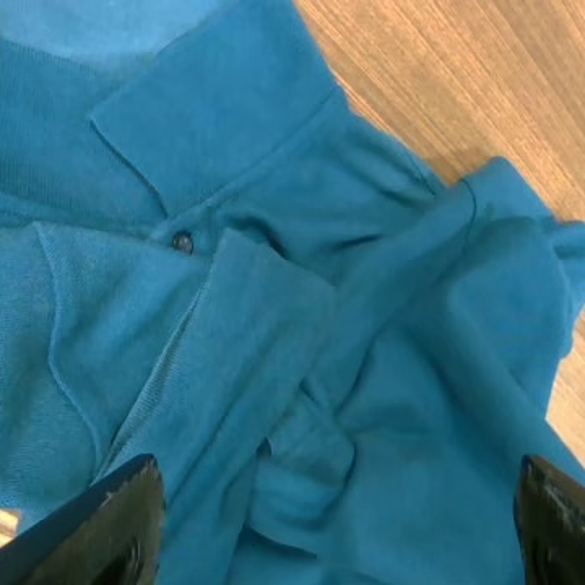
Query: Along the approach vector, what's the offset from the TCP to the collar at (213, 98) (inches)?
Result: 8.0 in
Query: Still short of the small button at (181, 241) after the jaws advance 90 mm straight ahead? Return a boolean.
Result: true
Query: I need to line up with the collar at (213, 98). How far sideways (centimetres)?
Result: 6.3 cm to the left
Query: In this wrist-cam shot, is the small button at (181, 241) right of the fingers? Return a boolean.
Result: false
